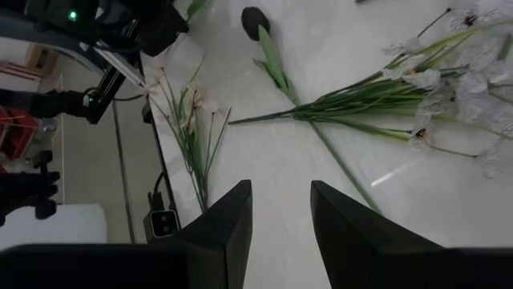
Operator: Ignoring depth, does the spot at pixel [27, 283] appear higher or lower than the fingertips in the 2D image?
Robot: lower
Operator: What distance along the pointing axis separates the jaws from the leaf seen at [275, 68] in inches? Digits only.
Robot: 9.6
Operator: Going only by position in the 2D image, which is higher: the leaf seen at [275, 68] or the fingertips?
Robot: the leaf seen at [275, 68]
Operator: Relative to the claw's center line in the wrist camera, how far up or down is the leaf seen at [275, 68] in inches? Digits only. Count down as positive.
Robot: -1.3
